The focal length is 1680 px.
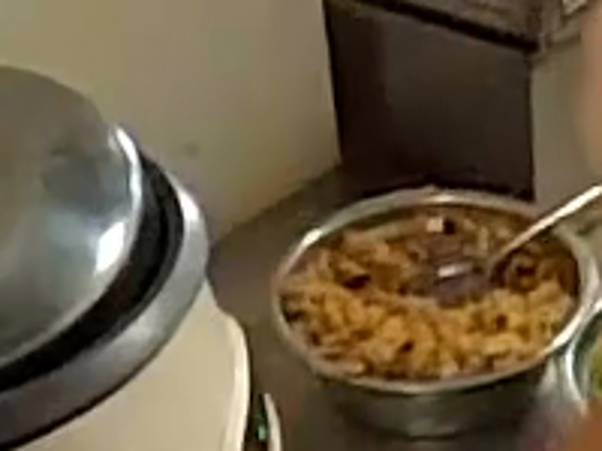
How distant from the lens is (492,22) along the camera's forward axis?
1.093m

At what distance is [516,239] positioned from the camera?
97.3 cm

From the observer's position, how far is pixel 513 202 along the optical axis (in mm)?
978

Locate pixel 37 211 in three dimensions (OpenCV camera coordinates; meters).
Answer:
(-0.112, -0.006, 0.717)

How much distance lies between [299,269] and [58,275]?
0.834ft

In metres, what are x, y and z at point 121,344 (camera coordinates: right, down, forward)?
(-0.070, 0.047, 0.660)

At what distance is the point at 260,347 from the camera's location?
88.7 centimetres

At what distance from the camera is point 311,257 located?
971mm

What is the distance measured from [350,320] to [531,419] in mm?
117

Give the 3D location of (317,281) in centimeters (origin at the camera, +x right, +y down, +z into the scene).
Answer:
(0.9, 3.1, 94.5)

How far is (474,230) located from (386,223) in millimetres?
51

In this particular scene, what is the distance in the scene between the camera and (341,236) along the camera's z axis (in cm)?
98.2

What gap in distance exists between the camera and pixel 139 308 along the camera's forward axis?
0.679 metres

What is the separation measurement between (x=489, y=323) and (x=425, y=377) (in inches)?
1.96

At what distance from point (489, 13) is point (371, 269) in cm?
21.3

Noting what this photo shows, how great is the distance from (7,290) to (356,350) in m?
0.230

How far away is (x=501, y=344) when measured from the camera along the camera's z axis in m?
0.866

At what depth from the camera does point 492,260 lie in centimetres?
98.1
